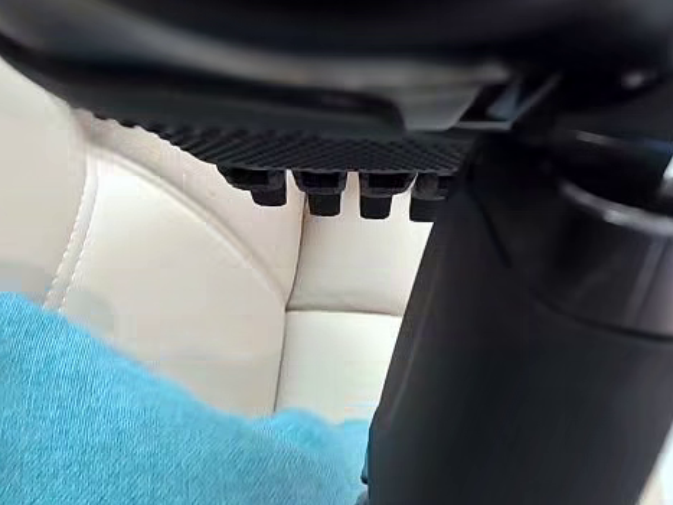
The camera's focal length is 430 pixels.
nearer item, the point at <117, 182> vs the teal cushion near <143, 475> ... The teal cushion near <143, 475>.
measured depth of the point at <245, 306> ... 44 centimeters.
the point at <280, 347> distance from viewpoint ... 50 centimeters.
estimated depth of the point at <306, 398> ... 47 centimeters.
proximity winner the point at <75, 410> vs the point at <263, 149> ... The point at <263, 149>.
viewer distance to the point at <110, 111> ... 6 centimeters.
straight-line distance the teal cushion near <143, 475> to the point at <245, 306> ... 24 centimeters.
